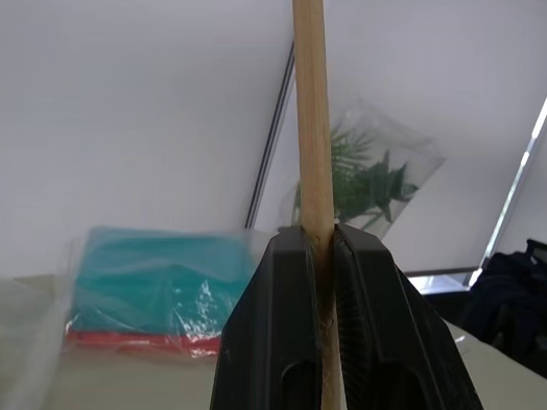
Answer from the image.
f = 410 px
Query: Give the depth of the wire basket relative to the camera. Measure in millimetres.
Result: Not in frame
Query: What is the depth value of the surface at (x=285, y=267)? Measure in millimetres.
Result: About 73 mm
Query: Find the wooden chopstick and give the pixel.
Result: (x=310, y=91)
